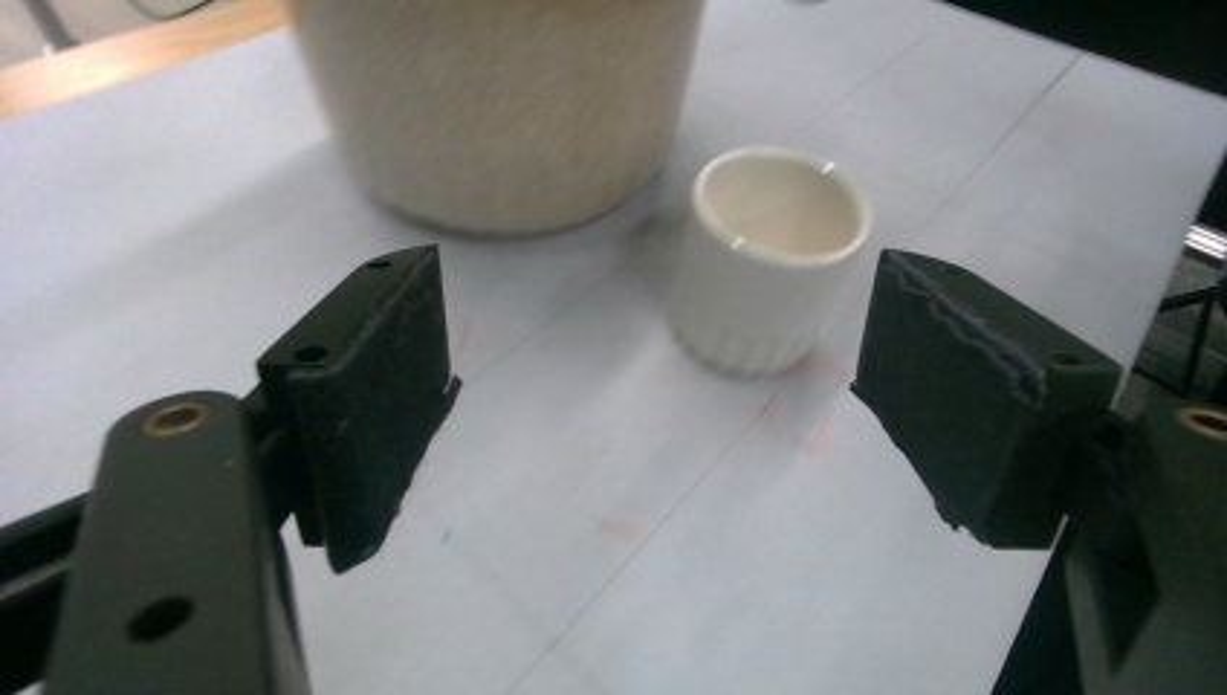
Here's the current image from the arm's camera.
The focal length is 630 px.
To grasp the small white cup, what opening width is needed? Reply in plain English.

The estimated width of the small white cup is 5.7 centimetres.

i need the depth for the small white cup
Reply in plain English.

The small white cup lies at roughly 26.1 centimetres from the camera.

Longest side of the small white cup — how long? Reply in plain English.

The maximum extent of the small white cup is roughly 8.7 centimetres.

